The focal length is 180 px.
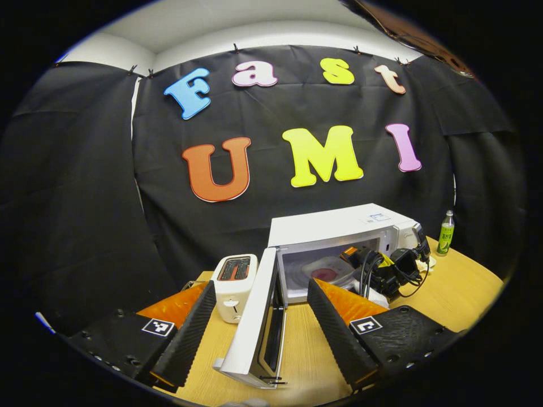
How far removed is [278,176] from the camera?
704mm

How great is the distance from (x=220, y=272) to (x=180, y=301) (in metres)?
0.349

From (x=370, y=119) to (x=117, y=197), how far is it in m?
1.171

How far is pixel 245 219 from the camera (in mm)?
702

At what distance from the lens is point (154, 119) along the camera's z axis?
62.6 centimetres

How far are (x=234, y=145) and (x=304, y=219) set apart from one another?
0.429 m

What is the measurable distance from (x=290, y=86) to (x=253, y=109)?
22.6 centimetres

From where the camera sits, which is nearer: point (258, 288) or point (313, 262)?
point (258, 288)

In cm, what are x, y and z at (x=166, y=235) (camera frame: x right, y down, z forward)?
(-46.0, 15.8, 68.6)

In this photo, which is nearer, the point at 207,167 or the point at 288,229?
the point at 288,229

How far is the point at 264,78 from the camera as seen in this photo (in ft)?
2.122

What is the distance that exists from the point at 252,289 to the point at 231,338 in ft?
0.851

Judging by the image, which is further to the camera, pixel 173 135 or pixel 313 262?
pixel 173 135

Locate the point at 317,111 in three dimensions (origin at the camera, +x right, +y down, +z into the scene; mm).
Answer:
(203, -461, 681)

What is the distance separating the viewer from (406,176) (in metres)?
0.689

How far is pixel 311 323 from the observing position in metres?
0.350

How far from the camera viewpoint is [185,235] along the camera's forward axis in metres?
0.690

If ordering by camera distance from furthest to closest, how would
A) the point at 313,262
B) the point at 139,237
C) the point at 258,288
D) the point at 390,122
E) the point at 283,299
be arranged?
1. the point at 390,122
2. the point at 139,237
3. the point at 313,262
4. the point at 283,299
5. the point at 258,288

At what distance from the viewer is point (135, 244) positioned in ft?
1.867

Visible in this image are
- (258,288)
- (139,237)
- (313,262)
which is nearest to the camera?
(258,288)

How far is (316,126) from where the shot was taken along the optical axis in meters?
0.692

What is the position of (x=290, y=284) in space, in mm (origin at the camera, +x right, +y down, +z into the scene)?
(56, 263, 471)

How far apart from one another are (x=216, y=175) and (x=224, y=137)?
0.183m
